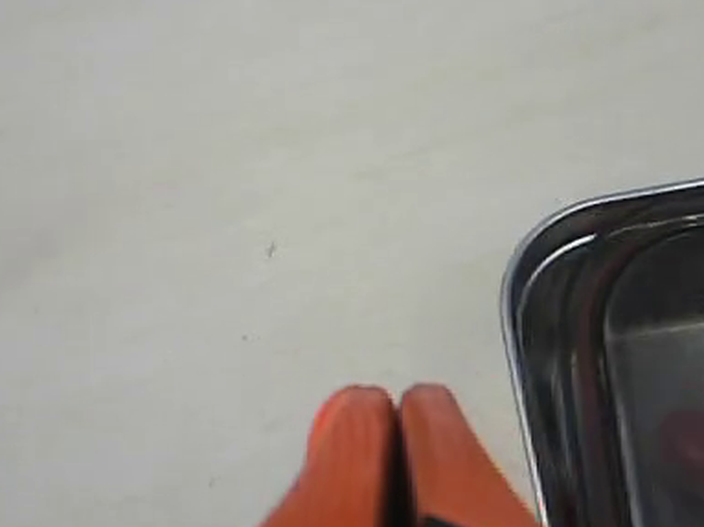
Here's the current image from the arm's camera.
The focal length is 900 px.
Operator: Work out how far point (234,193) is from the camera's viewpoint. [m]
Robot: 0.379 meters
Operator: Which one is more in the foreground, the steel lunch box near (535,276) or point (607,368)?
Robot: The steel lunch box near (535,276)
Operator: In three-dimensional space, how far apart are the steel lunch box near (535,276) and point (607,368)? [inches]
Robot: 2.5 inches
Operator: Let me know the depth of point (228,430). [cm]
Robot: 32.0 centimeters
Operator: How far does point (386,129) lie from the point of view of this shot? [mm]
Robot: 383 millimeters
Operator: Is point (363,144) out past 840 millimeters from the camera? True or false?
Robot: False
